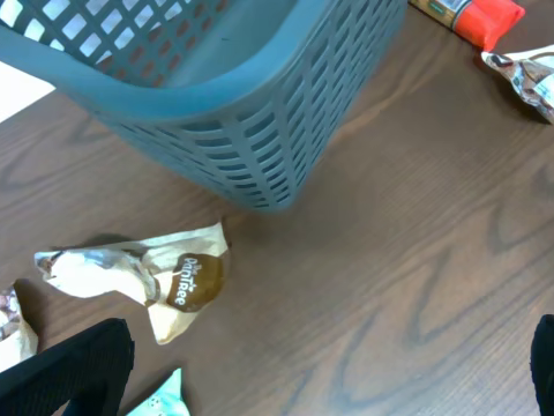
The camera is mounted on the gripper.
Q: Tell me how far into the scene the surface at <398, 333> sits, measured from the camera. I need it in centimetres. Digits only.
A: 37.9
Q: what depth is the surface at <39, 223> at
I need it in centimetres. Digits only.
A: 49.6
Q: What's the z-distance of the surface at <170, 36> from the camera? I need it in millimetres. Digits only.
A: 479
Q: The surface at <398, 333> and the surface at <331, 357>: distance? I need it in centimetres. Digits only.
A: 7.4
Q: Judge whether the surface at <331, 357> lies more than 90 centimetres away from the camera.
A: Nope
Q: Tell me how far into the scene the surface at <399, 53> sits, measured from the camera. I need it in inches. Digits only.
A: 20.1
